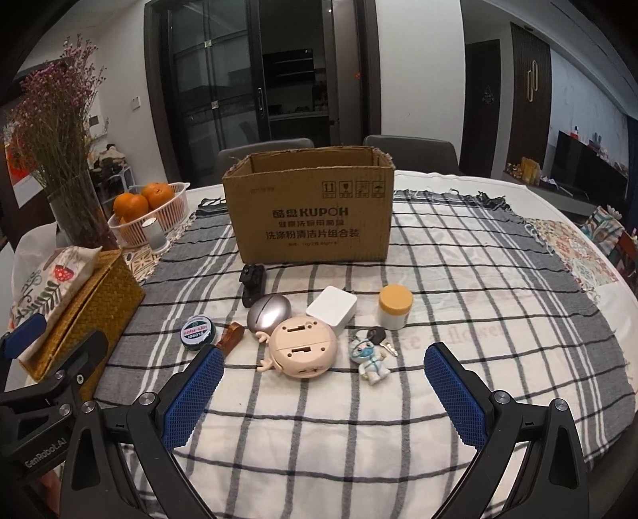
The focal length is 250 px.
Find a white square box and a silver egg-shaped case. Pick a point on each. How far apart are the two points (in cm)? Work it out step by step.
White square box: at (332, 310), depth ~ 28.1 cm
Silver egg-shaped case: at (268, 313), depth ~ 27.3 cm
Gap in the image plane ~ 7.3 cm
Depth gap = 28.1 - 27.3 = 0.8 cm
Straight-line distance = sqrt(gap in the image plane**2 + depth gap**2) = sqrt(7.3**2 + 0.8**2) = 7.3 cm
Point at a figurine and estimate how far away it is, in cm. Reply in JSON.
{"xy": [369, 355], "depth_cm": 23.2}
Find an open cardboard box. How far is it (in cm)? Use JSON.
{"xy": [311, 212], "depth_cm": 32.2}
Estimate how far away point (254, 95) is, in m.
1.242
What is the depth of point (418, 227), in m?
0.452
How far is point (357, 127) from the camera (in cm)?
150.5
